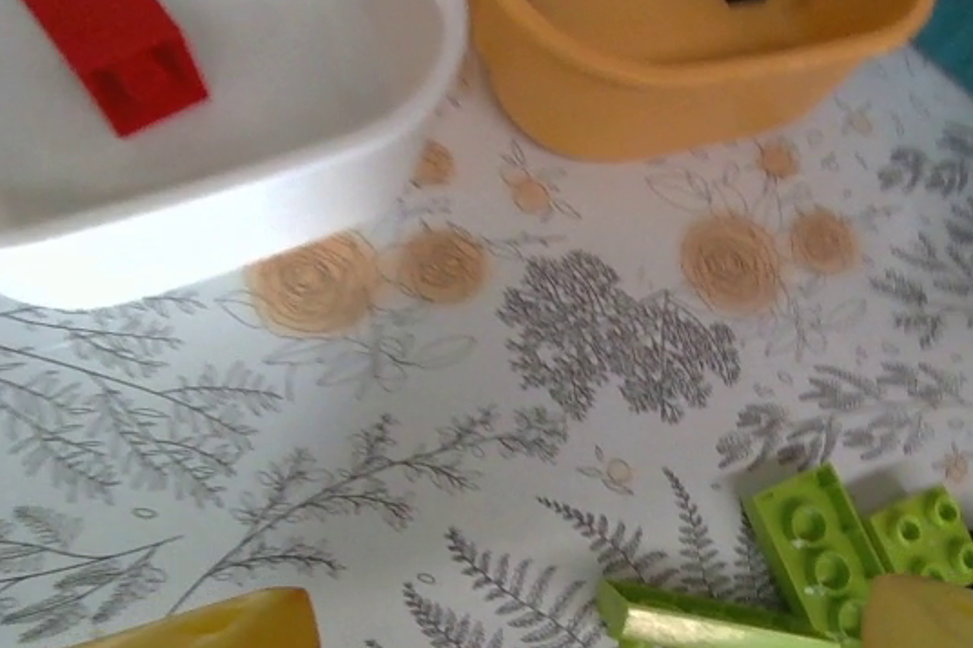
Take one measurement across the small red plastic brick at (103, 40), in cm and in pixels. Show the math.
True span ≈ 3.2 cm
Edge pixels: (69, 65), (159, 1)
Span in the image = √((159 − 69)² + (65 − 1)²) = 110 px
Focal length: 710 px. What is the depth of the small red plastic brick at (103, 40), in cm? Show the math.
Depth = focal length × true span ÷ span in the image = 710 × 3.2 ÷ 110 = 20.7 cm
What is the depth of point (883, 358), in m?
0.266
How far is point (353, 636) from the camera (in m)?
0.198
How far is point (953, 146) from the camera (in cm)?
30.9
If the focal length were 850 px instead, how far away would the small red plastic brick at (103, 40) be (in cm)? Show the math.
Depth = focal length × true span ÷ span in the image = 850 × 3.2 ÷ 110 = 24.7 cm
